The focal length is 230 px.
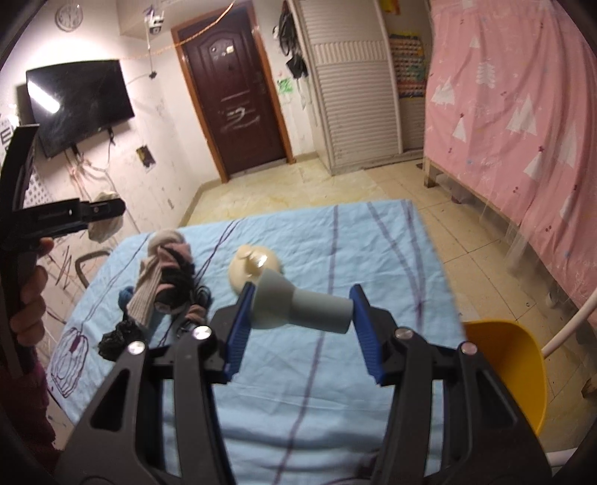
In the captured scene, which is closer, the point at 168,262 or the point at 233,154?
the point at 168,262

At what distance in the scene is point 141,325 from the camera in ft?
0.701

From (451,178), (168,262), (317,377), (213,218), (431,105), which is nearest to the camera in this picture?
(317,377)

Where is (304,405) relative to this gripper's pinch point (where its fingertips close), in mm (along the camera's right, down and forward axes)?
(0, 87, 4)

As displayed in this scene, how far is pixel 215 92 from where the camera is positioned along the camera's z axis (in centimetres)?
202.0

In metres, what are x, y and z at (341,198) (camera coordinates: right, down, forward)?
(0.304, -0.284, 1.756)

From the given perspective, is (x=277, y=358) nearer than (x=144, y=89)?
Yes

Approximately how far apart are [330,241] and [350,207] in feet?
0.228

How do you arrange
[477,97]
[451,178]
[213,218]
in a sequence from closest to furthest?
[477,97], [451,178], [213,218]

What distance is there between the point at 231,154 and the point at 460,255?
2.445 metres

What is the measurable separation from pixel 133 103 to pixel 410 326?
219.0 cm

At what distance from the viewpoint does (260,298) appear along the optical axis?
4.05 inches

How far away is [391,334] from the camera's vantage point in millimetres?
75

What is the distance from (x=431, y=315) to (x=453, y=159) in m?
1.453

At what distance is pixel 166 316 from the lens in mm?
225

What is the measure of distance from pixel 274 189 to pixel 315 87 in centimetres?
101.7

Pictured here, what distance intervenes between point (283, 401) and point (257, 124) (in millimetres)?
2627

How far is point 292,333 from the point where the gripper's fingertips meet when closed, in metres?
0.076

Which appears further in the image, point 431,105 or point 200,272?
point 431,105

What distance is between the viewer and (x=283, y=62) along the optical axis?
6.119 ft

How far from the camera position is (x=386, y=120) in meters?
1.818

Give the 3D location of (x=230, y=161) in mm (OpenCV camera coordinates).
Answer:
(-846, -864, 2503)

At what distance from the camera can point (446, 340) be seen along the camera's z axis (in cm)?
14.5

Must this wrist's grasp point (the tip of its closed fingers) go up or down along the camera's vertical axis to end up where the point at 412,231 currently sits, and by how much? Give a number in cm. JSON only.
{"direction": "up", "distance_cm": 4.0}

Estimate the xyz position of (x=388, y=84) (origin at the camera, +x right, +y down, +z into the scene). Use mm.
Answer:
(765, -1330, 1610)

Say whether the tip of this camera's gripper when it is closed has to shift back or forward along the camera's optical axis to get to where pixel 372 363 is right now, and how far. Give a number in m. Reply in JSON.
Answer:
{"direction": "back", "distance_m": 0.057}

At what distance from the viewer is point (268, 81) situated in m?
1.981
